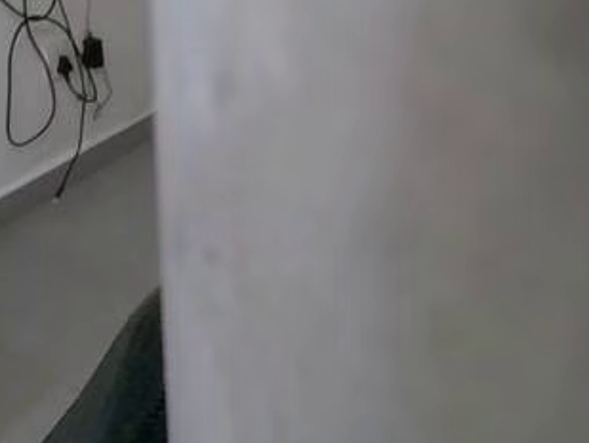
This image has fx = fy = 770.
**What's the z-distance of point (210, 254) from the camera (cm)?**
6.2 centimetres.

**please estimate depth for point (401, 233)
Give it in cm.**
5.6 centimetres.

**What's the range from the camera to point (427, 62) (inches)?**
2.1 inches.

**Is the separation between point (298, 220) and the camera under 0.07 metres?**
Yes.

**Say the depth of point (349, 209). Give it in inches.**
2.2 inches.

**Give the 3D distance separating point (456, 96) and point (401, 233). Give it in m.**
0.011 metres.

